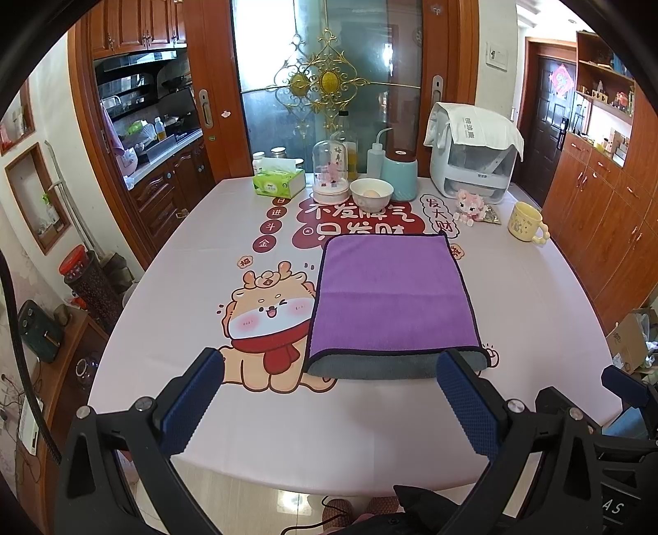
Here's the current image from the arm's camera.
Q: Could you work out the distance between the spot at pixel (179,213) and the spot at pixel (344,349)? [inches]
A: around 69.9 in
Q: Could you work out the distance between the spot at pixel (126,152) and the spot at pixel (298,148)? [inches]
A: around 45.7 in
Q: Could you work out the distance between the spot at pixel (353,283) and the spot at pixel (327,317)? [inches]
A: around 3.6 in
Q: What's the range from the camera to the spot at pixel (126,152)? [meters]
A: around 1.018 m
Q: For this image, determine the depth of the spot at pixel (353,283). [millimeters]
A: around 475 mm
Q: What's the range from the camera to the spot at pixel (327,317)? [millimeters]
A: around 424 mm
